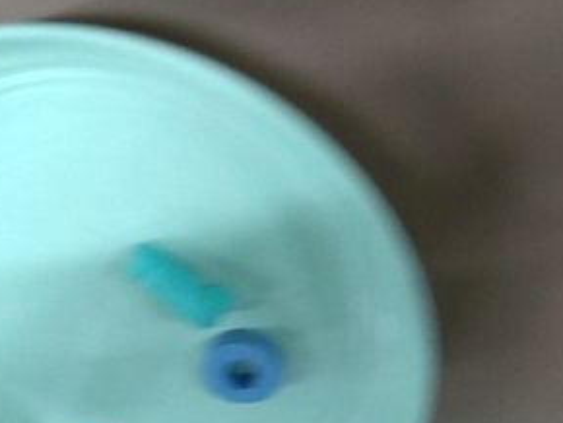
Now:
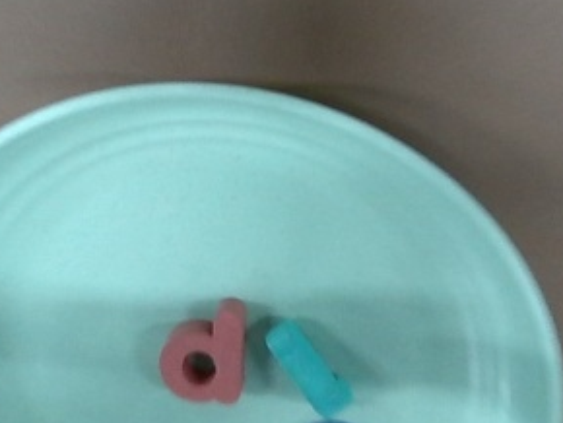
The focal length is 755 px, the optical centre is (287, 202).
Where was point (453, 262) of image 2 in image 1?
[263, 144]
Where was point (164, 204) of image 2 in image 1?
out of view
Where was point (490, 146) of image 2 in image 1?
[274, 17]
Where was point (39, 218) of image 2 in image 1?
out of view
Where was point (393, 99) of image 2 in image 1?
out of view
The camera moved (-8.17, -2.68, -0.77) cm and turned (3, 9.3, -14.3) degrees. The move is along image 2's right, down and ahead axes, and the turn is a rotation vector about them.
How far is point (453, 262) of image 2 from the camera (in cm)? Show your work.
Same point in image 1: (263, 144)
Lens distortion: small
Corrected for the turn = (263, 144) rotated by (-3, -9.3, 14.3) degrees = (151, 163)
Shift in x = 151 - 453 = -302 px
Pixels from centre = 151 - 287 = -136 px
Depth = (focal length * move right - pixels from centre * move ahead) / shift = (755 * (-8.17) - (-136) * (-0.77)) / (-302) = (-6168.35 - 104.72) / (-302) = -6273.07 / (-302) = 20.8 cm
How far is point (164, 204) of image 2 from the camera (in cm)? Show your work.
Same point in image 1: out of view, so can't triangulate
Depth ≈ 21.3 cm
